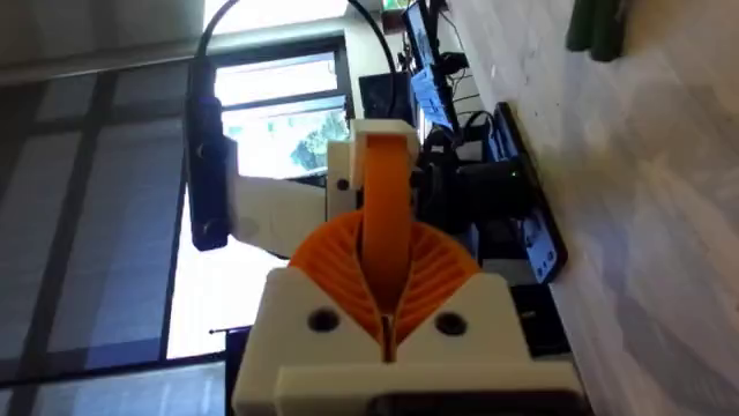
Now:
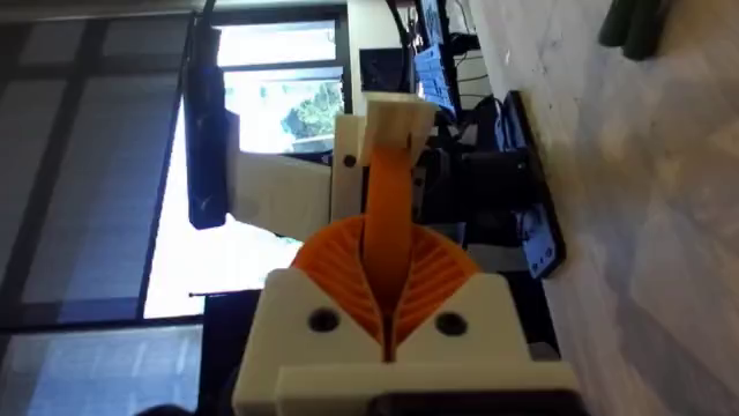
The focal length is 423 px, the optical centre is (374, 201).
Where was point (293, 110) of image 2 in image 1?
[302, 142]
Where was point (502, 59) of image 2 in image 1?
[489, 73]
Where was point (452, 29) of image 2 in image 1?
[443, 49]
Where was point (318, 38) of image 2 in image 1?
[318, 70]
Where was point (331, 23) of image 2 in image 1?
[331, 55]
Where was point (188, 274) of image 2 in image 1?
[208, 311]
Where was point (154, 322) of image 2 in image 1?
[177, 363]
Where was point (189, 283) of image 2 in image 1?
[209, 320]
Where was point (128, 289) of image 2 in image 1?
[151, 330]
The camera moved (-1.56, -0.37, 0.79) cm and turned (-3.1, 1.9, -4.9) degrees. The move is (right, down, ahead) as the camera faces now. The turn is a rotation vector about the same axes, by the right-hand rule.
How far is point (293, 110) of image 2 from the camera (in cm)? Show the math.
Match in image 1: (302, 142)
Lens distortion: small
With the camera's turn undone = (302, 142) rotated by (3.1, -1.9, 4.9) degrees = (293, 111)
Shift in y = 111 - 110 = 1 px, too small to triangulate
Estimated depth ≈ 279.8 cm
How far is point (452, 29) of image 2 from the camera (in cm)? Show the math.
Match in image 1: (443, 49)
Lens distortion: small
With the camera's turn undone = (443, 49) rotated by (3.1, -1.9, 4.9) degrees = (444, 30)
Shift in x = 444 - 452 = -8 px, too small to triangulate
Estimated depth ≈ 87.0 cm
